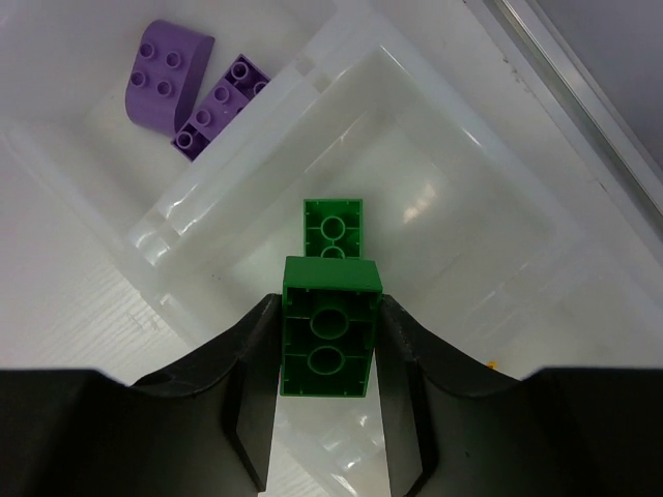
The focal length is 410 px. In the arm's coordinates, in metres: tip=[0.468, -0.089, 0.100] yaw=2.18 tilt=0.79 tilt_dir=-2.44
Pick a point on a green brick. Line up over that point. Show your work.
Green brick: pixel (333, 295)
Going straight down, the gripper lands at: (328, 303)
Error right in the picture: about 0.003 m
Error up in the picture: about 0.004 m
Picture right, in the arm's axes = (cos(yaw), sin(yaw)) = (cos(2.18), sin(2.18)) = (-0.572, 0.820)
Picture up, in the arm's axes = (-sin(yaw), cos(yaw)) = (-0.820, -0.572)
Move = error right * picture right + error up * picture up = 0.003 * (-0.572, 0.820) + 0.004 * (-0.820, -0.572) = (-0.005, 0.000) m
Goal = tip + move = (0.468, -0.089) + (-0.005, 0.000) = (0.463, -0.089) m
Length of the move = sqrt((-0.005)^2 + 0.000^2) = 0.005 m
Lined up before moving (within 0.02 m)? 0.005 < 0.02, so yes
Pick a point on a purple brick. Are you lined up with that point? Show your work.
Purple brick: pixel (173, 52)
Going straight down, the gripper lands at: (328, 303)
Error right in the picture: about -0.092 m
Error up in the picture: about 0.122 m
Picture right, in the arm's axes = (cos(yaw), sin(yaw)) = (cos(2.18), sin(2.18)) = (-0.572, 0.820)
Picture up, in the arm's axes = (-sin(yaw), cos(yaw)) = (-0.820, -0.572)
Move = error right * picture right + error up * picture up = -0.092 * (-0.572, 0.820) + 0.122 * (-0.820, -0.572) = (-0.047, -0.145) m
Goal = tip + move = (0.468, -0.089) + (-0.047, -0.145) = (0.421, -0.234) m
Length of the move = sqrt((-0.047)^2 + (-0.145)^2) = 0.152 m
Lined up (within 0.02 m)? 0.152 >= 0.02, so no
